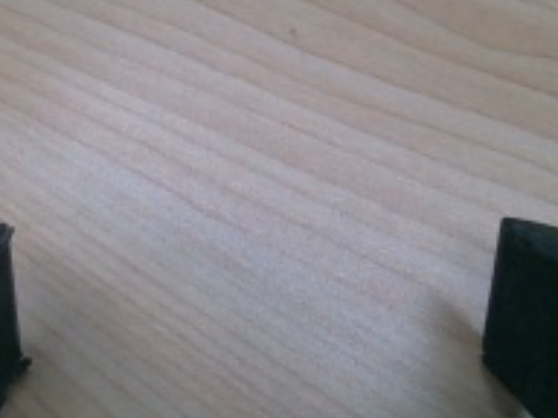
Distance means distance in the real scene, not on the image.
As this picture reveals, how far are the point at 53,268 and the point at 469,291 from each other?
0.07 metres

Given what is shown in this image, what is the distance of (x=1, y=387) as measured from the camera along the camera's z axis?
0.08m

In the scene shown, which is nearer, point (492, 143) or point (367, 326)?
point (367, 326)

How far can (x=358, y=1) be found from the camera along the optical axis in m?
0.15

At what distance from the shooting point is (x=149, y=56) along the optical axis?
13.2cm

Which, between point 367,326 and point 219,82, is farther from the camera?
point 219,82

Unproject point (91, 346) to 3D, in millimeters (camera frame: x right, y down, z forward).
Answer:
(-31, 23, 100)

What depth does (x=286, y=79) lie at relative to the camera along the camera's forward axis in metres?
0.13

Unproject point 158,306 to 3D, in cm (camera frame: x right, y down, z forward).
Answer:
(-2.1, 1.7, 10.5)

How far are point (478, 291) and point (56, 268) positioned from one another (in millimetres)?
73

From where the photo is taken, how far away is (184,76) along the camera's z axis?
0.428ft

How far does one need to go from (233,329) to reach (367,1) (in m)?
0.08

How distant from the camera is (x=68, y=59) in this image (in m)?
0.13

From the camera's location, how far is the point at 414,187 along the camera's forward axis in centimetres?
12.3

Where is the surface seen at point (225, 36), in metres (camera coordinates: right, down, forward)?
(-0.012, -0.038, 0.137)

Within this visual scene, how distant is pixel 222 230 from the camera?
0.11 metres

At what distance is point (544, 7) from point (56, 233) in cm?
11.8

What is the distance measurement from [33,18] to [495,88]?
100mm

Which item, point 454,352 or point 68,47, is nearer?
point 454,352

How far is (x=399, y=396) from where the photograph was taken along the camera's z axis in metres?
0.10
